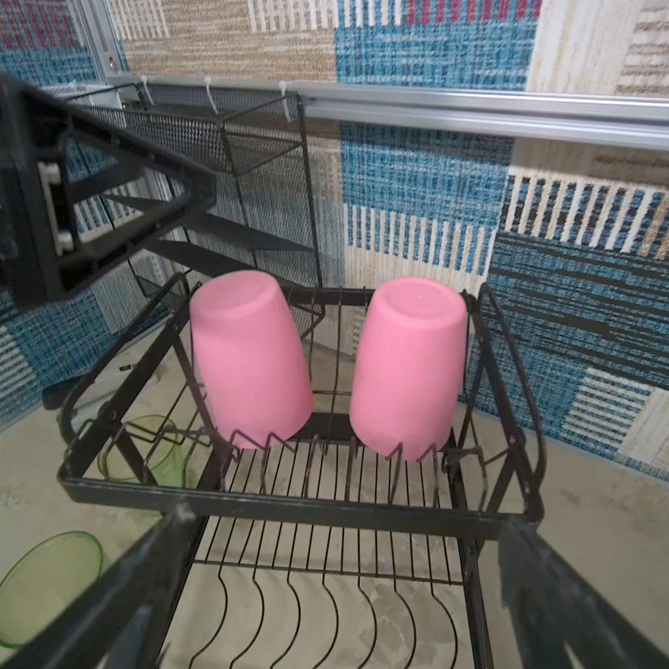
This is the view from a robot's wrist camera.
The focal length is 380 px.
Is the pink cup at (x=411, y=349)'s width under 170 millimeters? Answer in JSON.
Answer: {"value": true}
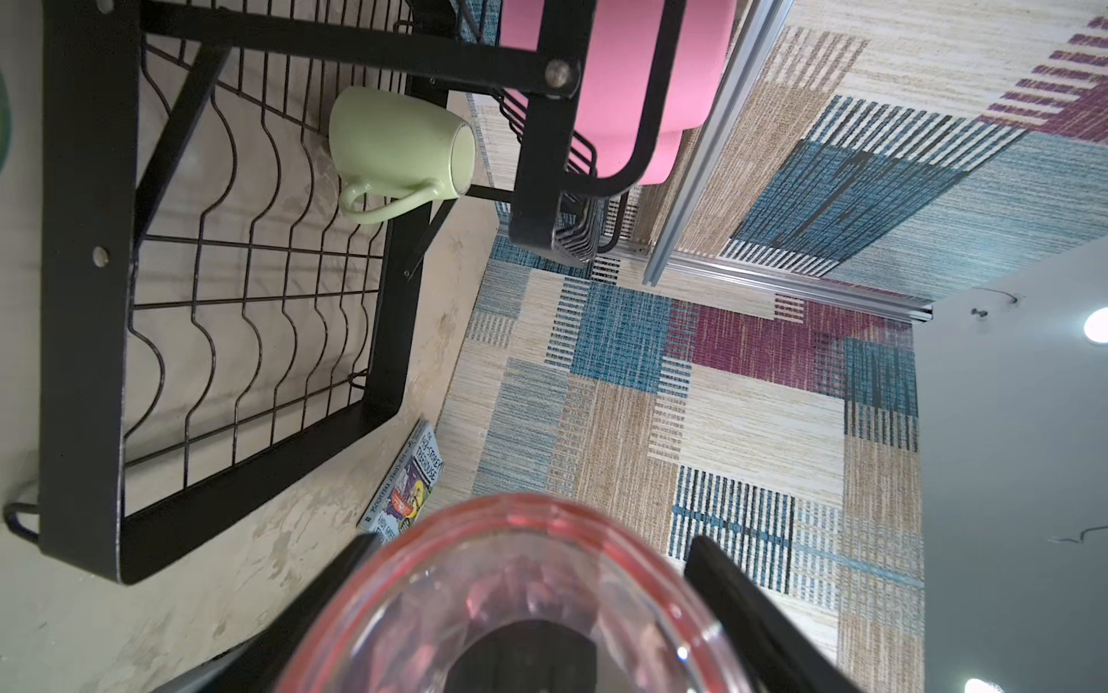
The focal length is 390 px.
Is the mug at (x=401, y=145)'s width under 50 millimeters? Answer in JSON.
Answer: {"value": false}
